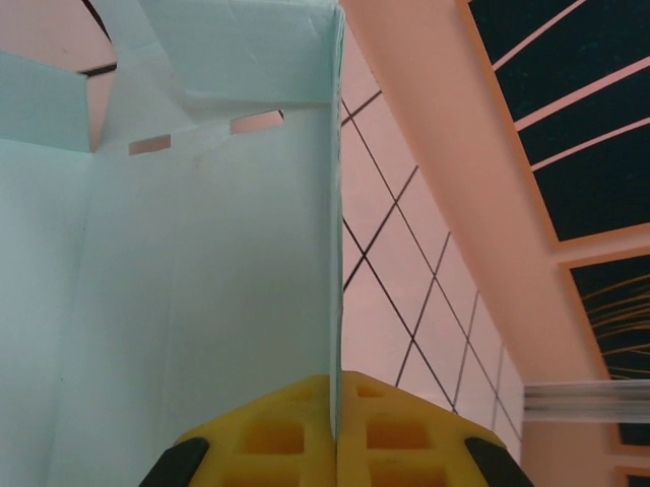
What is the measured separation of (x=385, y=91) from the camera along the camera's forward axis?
1.558 feet

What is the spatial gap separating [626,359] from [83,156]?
688mm

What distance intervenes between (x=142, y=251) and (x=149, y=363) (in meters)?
0.047

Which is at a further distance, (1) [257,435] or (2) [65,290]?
(2) [65,290]

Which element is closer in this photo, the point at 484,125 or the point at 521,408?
the point at 484,125

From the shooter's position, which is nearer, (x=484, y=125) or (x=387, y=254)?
(x=387, y=254)

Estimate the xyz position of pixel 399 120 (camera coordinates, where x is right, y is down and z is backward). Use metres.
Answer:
(0.091, -0.155, -0.487)

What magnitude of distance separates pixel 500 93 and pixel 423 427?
46.8cm

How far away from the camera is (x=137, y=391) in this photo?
152mm

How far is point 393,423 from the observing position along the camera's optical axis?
0.070m

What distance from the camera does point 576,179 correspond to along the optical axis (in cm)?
46.3

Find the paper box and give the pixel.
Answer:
(203, 284)

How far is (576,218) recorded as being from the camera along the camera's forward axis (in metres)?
0.487

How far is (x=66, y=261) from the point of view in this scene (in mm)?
166

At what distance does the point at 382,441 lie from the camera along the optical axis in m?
0.071

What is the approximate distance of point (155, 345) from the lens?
6.16 inches

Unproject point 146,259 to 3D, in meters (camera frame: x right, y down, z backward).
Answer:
(-0.075, 0.005, -0.168)

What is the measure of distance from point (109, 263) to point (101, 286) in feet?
0.033
